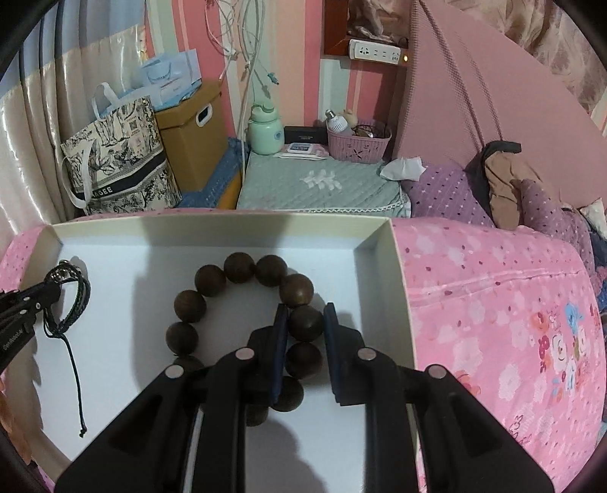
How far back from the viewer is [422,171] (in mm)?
542

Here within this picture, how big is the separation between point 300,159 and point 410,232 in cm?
59.5

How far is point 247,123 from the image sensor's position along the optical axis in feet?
2.309

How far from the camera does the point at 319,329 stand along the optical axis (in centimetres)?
11.1

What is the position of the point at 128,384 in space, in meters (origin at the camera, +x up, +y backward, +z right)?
(-0.087, -0.099, -0.113)

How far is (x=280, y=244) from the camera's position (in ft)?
0.483

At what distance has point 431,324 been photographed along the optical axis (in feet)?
0.411

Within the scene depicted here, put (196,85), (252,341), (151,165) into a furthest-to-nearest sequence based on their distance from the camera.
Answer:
(196,85)
(151,165)
(252,341)

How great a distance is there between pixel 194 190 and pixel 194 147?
0.125 metres

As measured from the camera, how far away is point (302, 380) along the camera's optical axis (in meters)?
0.111

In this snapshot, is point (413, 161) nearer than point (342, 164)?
Yes

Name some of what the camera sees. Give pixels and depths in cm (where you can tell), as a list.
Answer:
- cardboard box (190, 140): 49.8 cm
- pink basket (357, 143): 62.6 cm
- brown wooden bead bracelet (239, 267)
- green-covered nightstand (319, 185): 62.1 cm
- mint bottle (266, 132): 63.3 cm
- pink flowered bedspread (493, 303): 12.6 cm

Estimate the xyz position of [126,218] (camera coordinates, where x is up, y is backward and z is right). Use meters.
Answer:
(0.021, -0.127, -0.123)

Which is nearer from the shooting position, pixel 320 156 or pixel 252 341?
pixel 252 341

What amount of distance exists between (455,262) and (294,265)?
0.116 meters

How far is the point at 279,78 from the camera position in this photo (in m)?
0.564

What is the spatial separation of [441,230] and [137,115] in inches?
20.74

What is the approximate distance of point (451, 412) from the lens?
0.148 ft
